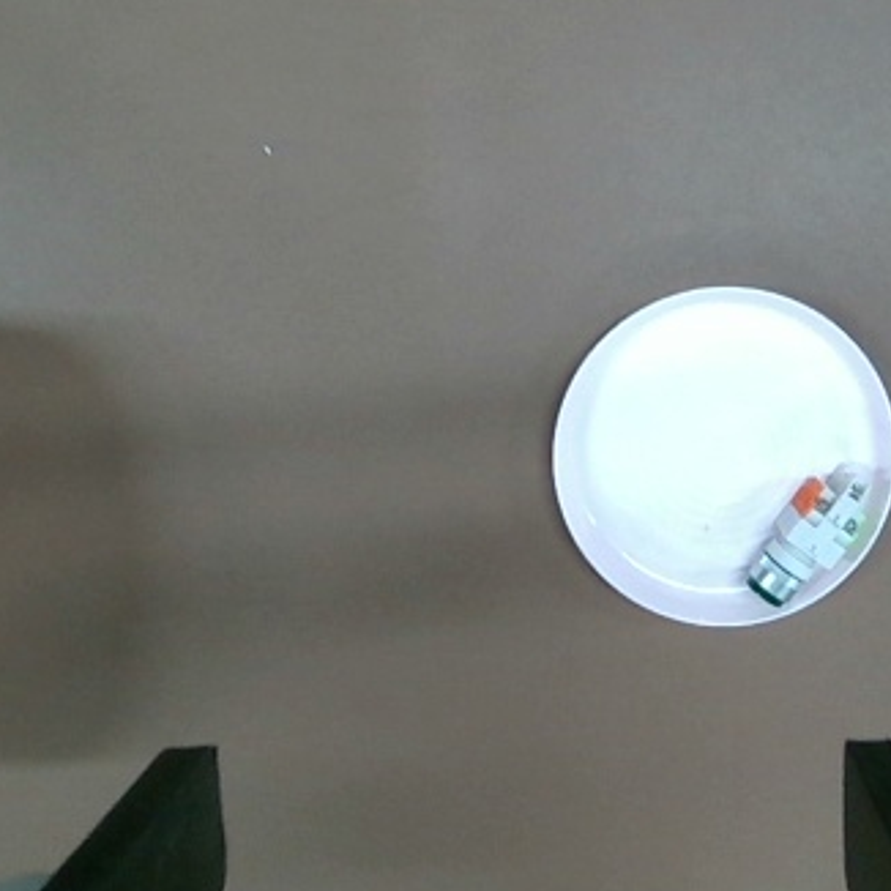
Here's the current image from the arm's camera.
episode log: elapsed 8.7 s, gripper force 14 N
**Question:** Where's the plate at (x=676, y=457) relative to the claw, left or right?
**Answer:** right

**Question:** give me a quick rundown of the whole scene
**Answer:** A round white plate or shallow dish sits toward the right on a plain grey-brown surface. In it is a small, mostly white part with an orange piece and a shiny metallic end. Dark gripper fingers show at the bottom corners, and there's a soft shadow on the left.

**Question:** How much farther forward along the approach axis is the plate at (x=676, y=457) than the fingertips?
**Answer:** 41.7 centimeters

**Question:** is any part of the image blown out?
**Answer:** Yes, the middle of the white dish is overexposed

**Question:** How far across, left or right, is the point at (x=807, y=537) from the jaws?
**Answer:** 12.2 centimeters to the right

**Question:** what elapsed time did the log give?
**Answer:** 8.7 s

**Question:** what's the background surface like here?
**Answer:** Plain, flat, grey-brown surface

